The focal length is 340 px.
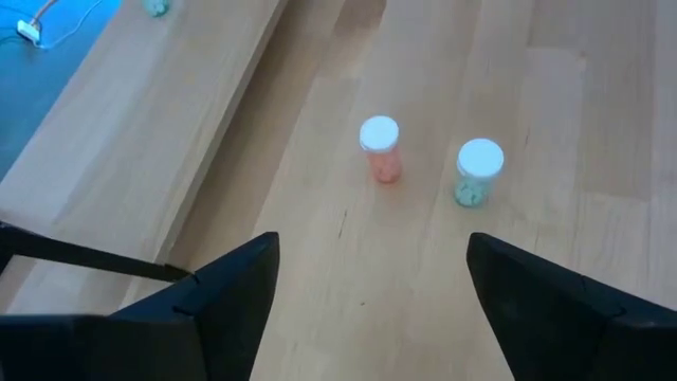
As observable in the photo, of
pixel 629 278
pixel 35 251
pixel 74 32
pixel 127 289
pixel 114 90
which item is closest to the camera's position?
pixel 35 251

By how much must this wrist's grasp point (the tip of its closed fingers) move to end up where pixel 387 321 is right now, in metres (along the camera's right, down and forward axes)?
(0.023, 0.071, 0.134)

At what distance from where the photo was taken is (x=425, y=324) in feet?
0.778

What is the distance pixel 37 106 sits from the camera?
69.06 inches

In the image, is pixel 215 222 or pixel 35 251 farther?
pixel 215 222

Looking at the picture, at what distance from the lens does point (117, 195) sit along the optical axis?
0.280m

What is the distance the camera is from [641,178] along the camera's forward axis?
0.243 meters

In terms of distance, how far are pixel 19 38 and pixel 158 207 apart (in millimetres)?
2667

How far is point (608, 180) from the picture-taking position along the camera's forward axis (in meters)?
0.247

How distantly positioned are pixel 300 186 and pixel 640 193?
0.254m

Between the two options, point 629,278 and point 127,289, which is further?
point 127,289

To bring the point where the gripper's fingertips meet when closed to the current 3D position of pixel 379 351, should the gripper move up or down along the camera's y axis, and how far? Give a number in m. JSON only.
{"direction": "down", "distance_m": 0.091}

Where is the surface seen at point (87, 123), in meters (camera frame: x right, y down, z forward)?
(-0.240, -0.067, 0.319)

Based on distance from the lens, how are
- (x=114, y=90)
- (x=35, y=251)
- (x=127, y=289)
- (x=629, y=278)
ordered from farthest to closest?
1. (x=114, y=90)
2. (x=127, y=289)
3. (x=629, y=278)
4. (x=35, y=251)

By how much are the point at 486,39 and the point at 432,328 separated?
260mm

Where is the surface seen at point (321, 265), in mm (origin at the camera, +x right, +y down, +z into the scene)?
(-16, 56, 269)

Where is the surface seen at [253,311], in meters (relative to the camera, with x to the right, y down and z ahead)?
(-0.022, 0.029, 0.086)

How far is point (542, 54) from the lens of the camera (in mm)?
298

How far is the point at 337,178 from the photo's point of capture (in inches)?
11.57

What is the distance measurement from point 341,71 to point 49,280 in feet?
1.113

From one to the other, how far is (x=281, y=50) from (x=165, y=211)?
20.8 cm

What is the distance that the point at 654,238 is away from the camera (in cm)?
22.7

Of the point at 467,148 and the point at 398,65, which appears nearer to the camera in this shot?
the point at 467,148

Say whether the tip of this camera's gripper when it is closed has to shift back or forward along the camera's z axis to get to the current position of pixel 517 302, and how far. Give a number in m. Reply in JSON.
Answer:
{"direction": "back", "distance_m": 0.030}

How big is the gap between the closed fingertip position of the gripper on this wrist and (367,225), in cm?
16.4

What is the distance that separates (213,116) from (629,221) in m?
0.325

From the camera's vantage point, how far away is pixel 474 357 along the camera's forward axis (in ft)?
0.734
